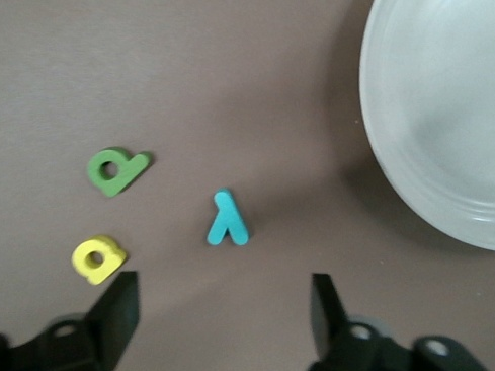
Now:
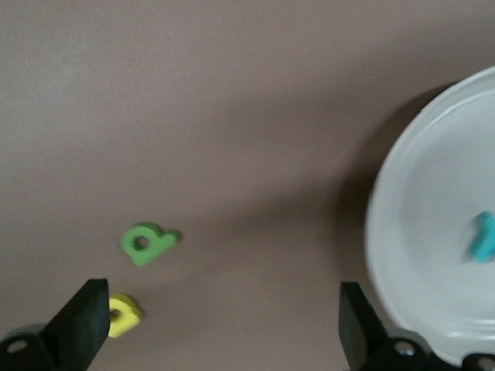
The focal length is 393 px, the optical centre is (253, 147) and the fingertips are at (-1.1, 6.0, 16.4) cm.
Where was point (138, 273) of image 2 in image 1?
[114, 207]
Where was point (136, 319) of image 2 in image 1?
[118, 260]
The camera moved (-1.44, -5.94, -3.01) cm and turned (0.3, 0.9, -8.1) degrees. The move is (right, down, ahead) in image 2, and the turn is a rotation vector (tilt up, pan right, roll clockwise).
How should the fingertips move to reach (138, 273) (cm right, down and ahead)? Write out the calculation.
Same point in image 1: (114, 207)
Lens distortion: small
With the camera's turn undone = (114, 207) rotated by (-0.3, -0.9, 8.1) degrees = (100, 189)
Shift in y = 189 - 273 = -84 px
Pixels from centre = 189 - 147 = 42 px
Depth = (focal length · move down - pixels from centre · move ahead) / shift = (393 · (-5.94) - 42 · (-3.01)) / (-84) = (-2334.42 - (-126.42)) / (-84) = -2208 / (-84) = 26.3 cm
Right of the camera = (x - centre x) · depth / focal length = (138 - 253) · 26.3 / 393 = -7.7 cm
Down from the camera = (y - centre y) · depth / focal length = (273 - 147) · 26.3 / 393 = 8.4 cm
Offset = (right, down, depth) - fingertips = (-7.7, 8.4, 26.3) - (-1.1, 6.0, 16.4) = (-6.6, 2.4, 9.9) cm
Between the fingers? no
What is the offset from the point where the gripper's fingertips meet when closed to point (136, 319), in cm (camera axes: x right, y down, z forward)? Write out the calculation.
Same point in image 1: (118, 260)
Lens distortion: small
With the camera's turn undone = (118, 260) rotated by (-0.3, -0.9, 8.1) degrees = (96, 242)
Shift in y = 242 - 319 = -77 px
Pixels from centre = 242 - 147 = 95 px
Depth = (focal length · move down - pixels from centre · move ahead) / shift = (393 · (-5.94) - 95 · (-3.01)) / (-77) = (-2334.42 - (-285.95)) / (-77) = -2048.47 / (-77) = 26.6 cm
Right of the camera ≈ -8.0 cm
Down from the camera ≈ 11.7 cm
Offset = (right, down, depth) - fingertips = (-8.0, 11.7, 26.6) - (-1.1, 6.0, 16.4) = (-6.9, 5.7, 10.2) cm
Between the fingers? no
